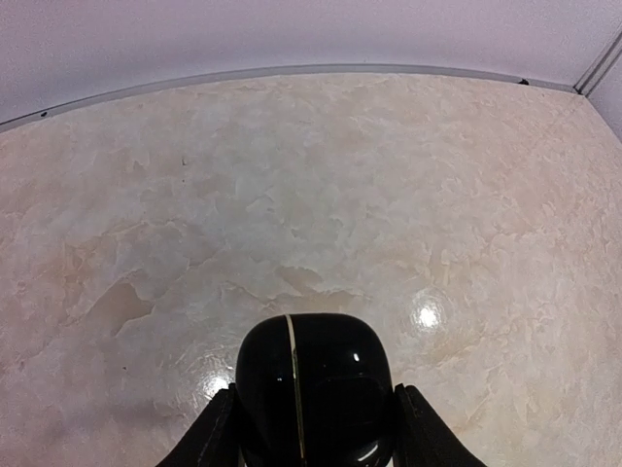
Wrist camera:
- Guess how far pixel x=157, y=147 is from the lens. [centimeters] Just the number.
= 23.9
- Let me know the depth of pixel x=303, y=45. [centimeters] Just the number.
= 33.0
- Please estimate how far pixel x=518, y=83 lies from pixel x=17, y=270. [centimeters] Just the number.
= 65.0
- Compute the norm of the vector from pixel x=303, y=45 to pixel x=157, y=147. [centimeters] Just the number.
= 19.6
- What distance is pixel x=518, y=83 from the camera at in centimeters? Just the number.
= 44.3
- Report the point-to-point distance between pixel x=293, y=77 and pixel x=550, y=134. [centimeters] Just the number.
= 34.2
